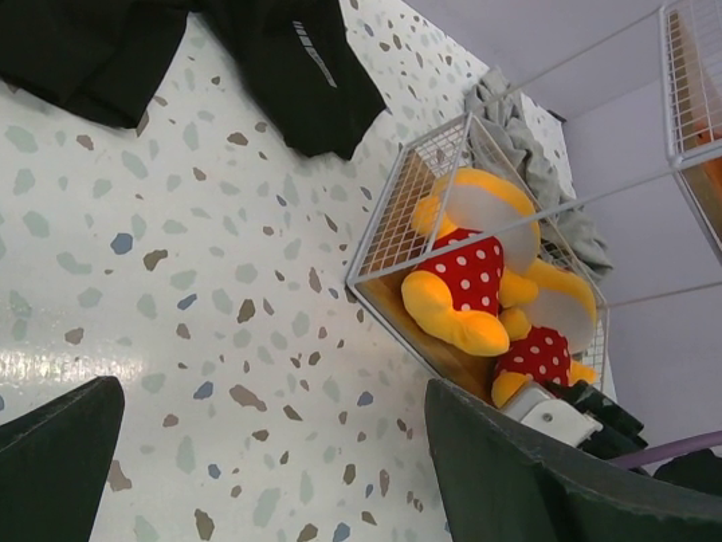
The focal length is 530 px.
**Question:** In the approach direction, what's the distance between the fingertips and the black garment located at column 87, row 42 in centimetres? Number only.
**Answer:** 23.9

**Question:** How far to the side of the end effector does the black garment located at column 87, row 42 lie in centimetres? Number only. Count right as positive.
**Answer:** -11.6

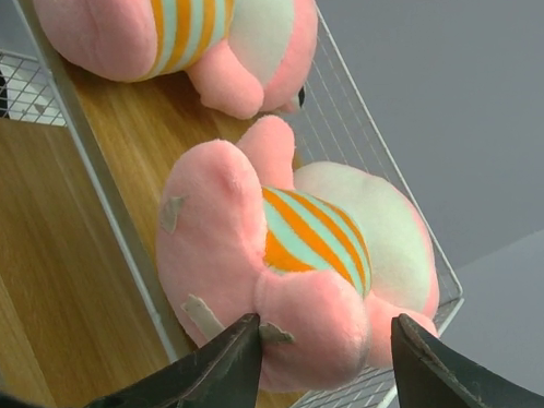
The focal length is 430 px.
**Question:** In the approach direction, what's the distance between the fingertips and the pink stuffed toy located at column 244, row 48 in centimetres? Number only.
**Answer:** 16.0

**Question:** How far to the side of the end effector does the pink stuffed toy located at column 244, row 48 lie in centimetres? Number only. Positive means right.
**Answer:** -4.6

